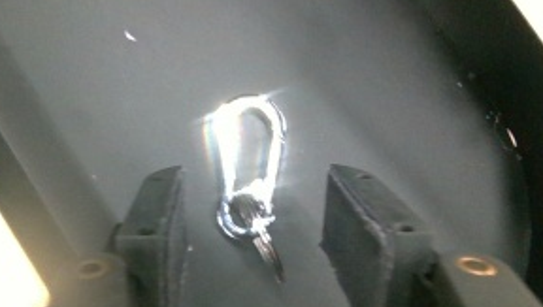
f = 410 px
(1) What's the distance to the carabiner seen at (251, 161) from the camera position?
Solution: 14.1 cm.
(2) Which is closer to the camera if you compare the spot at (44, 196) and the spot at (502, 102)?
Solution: The spot at (44, 196).
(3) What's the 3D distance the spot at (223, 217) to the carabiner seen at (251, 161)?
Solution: 2.2 cm.
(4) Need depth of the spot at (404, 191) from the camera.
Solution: 14.7 cm.
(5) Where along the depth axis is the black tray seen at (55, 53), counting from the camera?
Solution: 13.6 cm.
